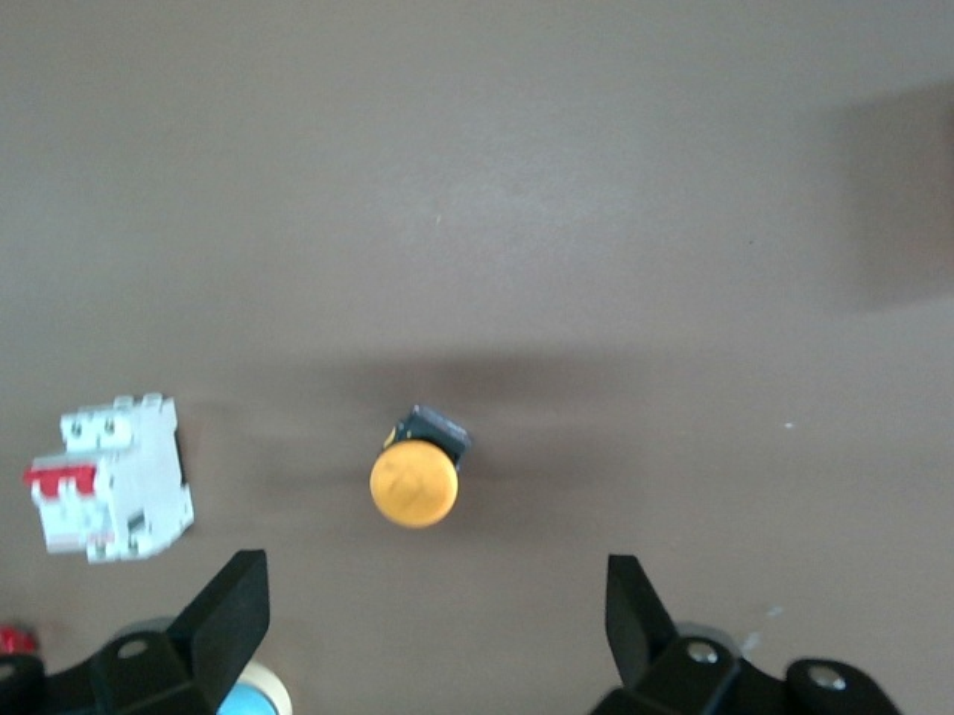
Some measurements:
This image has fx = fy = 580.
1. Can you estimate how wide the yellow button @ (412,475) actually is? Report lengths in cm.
3.9 centimetres
